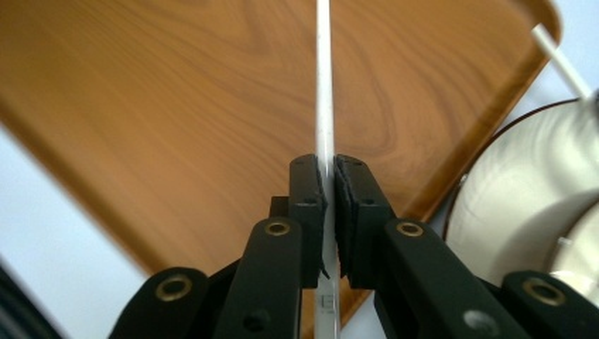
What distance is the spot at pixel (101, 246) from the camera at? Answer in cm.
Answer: Along the camera's viewing axis, the spot at pixel (101, 246) is 15.5 centimetres out.
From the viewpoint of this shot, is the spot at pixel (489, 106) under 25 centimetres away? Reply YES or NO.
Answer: YES
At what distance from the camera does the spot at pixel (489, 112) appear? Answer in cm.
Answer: In camera coordinates, the spot at pixel (489, 112) has a depth of 17.2 centimetres.
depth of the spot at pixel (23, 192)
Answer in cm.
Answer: In this image, the depth of the spot at pixel (23, 192) is roughly 16.1 centimetres.
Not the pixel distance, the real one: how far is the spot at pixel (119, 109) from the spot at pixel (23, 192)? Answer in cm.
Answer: Straight-line distance, the spot at pixel (119, 109) to the spot at pixel (23, 192): 6.5 centimetres.
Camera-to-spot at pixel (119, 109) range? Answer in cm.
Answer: The z-distance from the camera to the spot at pixel (119, 109) is 17.1 centimetres.
